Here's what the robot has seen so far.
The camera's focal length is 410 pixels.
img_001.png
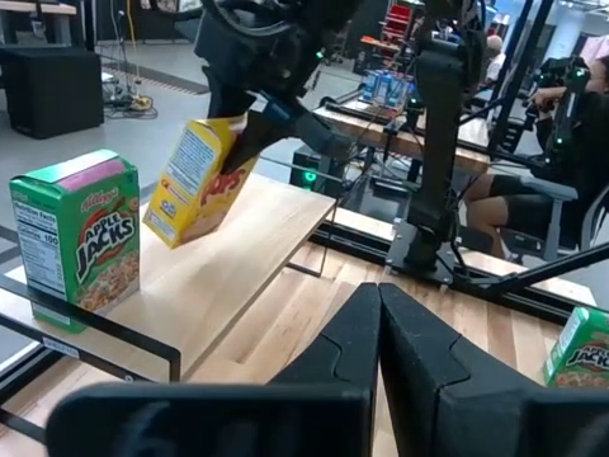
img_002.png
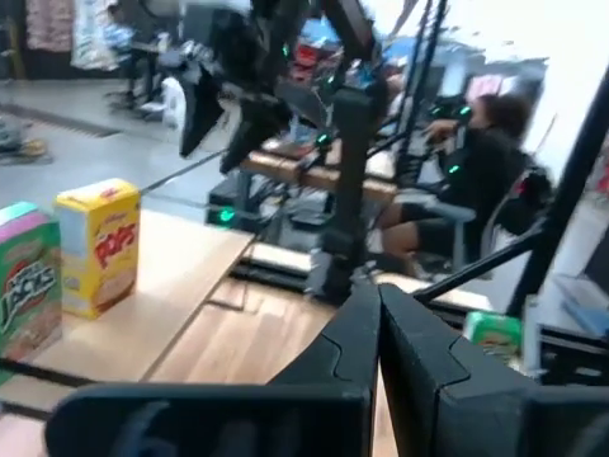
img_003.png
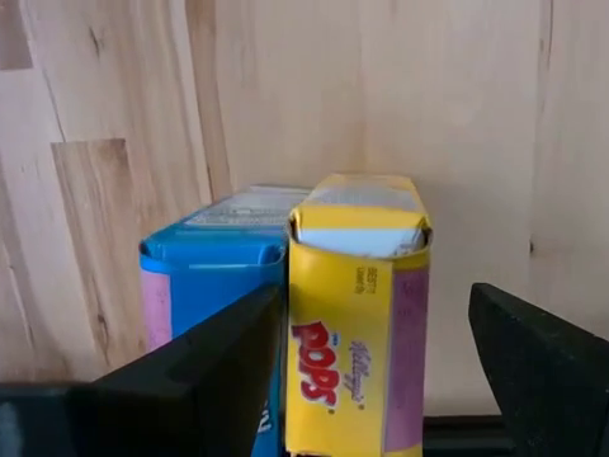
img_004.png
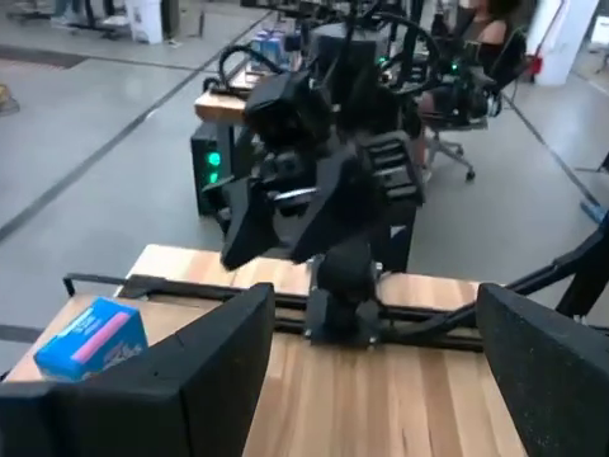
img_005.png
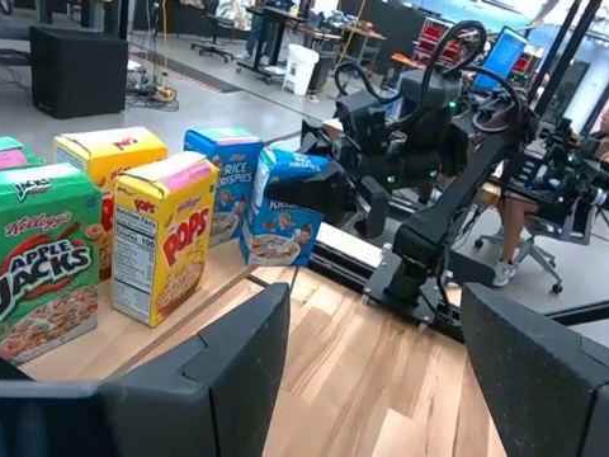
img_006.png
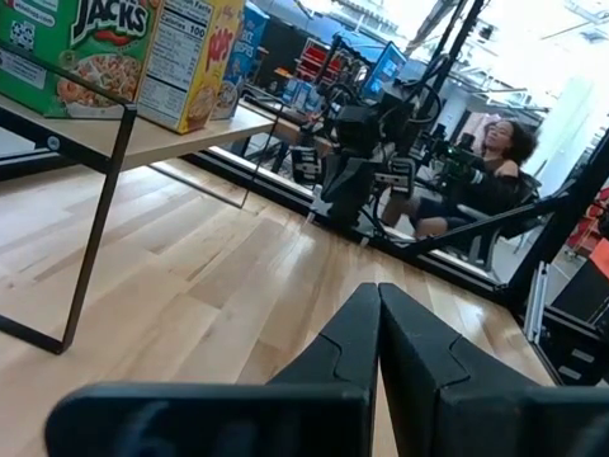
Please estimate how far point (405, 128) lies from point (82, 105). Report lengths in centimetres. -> 44.7
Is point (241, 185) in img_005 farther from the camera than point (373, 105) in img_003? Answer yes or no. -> yes
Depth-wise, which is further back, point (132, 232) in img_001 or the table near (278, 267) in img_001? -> table near (278, 267) in img_001
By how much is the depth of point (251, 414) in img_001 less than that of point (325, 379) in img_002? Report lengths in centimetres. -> 2.3
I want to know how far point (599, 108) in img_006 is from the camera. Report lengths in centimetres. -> 430.0
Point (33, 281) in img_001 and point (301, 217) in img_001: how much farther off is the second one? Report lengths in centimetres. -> 24.7
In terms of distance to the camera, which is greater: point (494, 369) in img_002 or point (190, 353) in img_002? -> point (190, 353) in img_002
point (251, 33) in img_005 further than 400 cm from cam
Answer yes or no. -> yes
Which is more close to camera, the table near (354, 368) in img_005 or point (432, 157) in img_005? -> point (432, 157) in img_005
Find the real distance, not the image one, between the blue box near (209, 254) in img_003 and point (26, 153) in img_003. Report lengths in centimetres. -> 19.3
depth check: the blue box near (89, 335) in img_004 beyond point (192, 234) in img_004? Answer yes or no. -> no
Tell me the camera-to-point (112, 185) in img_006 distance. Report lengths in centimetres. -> 25.7
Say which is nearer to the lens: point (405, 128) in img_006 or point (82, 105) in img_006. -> point (82, 105) in img_006
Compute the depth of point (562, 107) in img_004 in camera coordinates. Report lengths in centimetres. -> 426.2
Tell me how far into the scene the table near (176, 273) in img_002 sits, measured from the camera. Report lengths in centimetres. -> 54.6
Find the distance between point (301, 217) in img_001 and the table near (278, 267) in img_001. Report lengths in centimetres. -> 12.5
